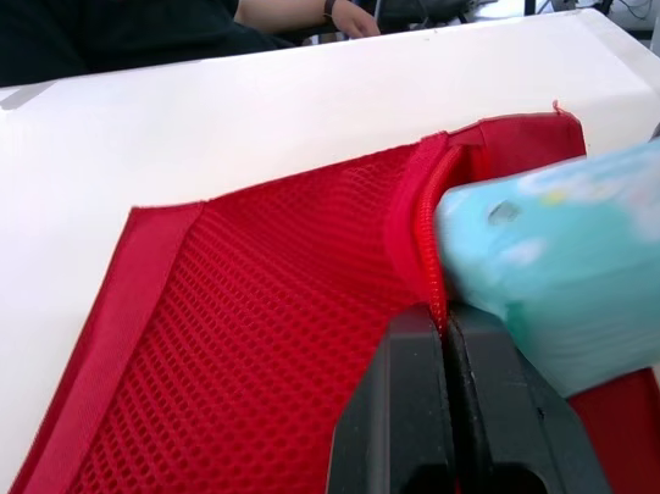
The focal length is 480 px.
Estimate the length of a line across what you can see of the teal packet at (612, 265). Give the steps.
True size: about 4.6 cm
Opposite edges: (586, 159), (638, 368)
Size in the image = sqrt((638 - 586)^2 + (368 - 159)^2) = 215 px
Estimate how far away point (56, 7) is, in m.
0.612
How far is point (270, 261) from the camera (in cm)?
14.6
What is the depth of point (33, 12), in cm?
58.8
